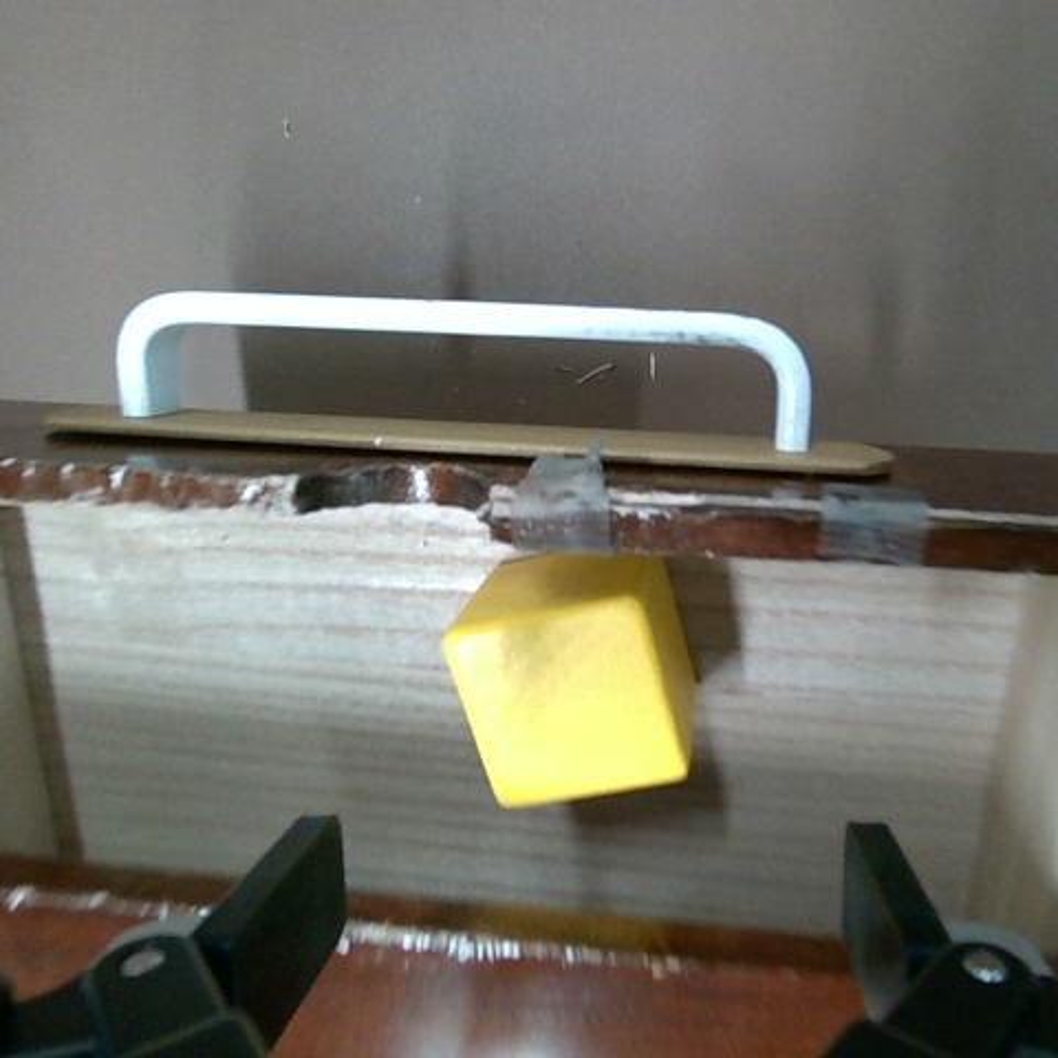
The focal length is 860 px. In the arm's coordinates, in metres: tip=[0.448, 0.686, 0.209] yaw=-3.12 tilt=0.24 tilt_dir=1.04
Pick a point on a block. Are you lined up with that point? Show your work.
Block: pixel (569, 677)
Spot straight below the gripper: (632, 726)
Offset right in the image ≈ -0.015 m
Offset up in the image ≈ 0.012 m
Image right, in the arm's axes = (cos(yaw), sin(yaw)) = (cos(-3.12), sin(-3.12)) = (-1.000, -0.022)
Image up, in the arm's axes = (-sin(yaw), cos(yaw)) = (0.022, -1.000)
Move = offset right × image right + offset up × image up = -0.015 × (-1.000, -0.022) + 0.012 × (0.022, -1.000) = (0.015, -0.012) m
Target = tip + move = (0.448, 0.686) + (0.015, -0.012) = (0.463, 0.674) m
Length of the move = √(0.015² + (-0.012)²) = 0.019 m
Lined up (within 0.02 m)? 0.019 < 0.02, so yes
